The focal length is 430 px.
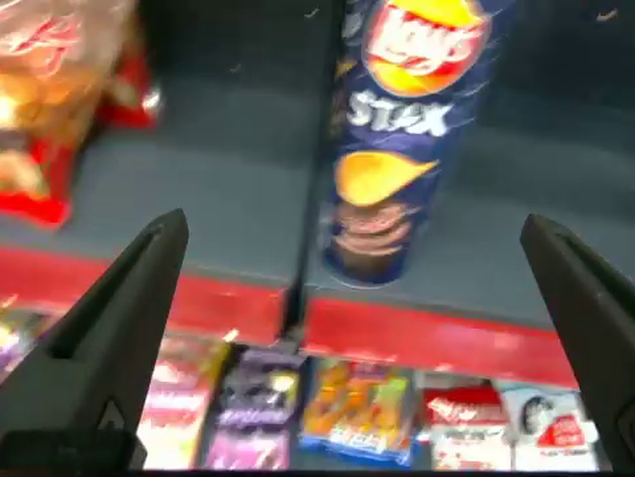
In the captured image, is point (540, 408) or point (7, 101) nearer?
point (7, 101)

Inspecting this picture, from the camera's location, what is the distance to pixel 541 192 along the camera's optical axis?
414 millimetres

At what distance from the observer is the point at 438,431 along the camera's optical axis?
59.8 cm

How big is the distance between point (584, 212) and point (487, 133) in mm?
142

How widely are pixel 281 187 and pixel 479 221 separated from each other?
16.8 cm

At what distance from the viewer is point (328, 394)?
608 millimetres

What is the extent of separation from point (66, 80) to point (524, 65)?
1.423 ft

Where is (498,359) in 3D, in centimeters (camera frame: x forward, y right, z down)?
(28.2, 12.0, 8.0)

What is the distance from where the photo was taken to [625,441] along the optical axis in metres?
0.081

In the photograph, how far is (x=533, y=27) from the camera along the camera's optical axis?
43.6 centimetres

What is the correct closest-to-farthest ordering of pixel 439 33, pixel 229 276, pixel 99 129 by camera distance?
1. pixel 439 33
2. pixel 229 276
3. pixel 99 129

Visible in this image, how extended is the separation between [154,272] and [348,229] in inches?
6.53

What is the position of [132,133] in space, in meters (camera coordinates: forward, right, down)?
(0.372, -0.158, -0.090)

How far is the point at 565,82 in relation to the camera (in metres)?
0.467

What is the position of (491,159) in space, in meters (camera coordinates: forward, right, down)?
(0.447, 0.181, -0.081)

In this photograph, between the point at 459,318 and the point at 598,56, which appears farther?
the point at 598,56

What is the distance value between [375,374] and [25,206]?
0.501m

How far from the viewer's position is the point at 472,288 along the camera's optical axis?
0.977ft

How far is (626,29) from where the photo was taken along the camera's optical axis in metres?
0.431

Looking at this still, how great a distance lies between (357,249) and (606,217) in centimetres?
28.6

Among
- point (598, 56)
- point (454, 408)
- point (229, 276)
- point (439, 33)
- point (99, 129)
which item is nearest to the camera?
point (439, 33)

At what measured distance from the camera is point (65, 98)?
317mm

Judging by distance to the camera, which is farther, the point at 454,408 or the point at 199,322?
the point at 454,408
